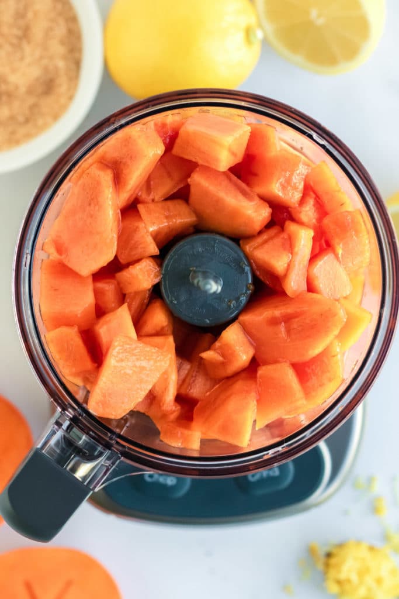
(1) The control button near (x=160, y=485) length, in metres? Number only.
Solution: 0.025
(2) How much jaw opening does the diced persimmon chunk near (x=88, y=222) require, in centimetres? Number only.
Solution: 2.1
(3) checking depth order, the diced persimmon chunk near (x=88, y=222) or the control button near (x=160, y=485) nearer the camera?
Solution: diced persimmon chunk
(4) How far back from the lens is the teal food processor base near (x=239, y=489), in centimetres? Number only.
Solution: 36.6
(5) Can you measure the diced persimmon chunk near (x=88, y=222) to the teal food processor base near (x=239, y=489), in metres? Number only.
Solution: 0.142
